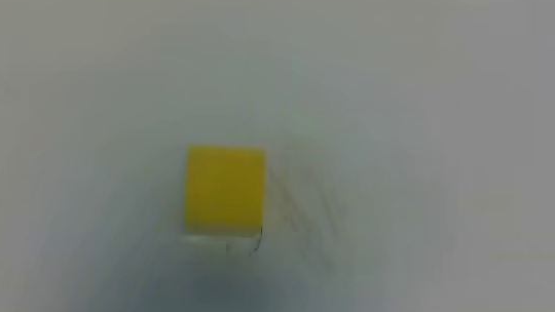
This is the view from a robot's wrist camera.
**Tell me the width of the yellow cube in the real world. Give it in cm. Number only.**
4.0

**What's the depth of the yellow cube in this frame (cm)? Number only.**
31.9

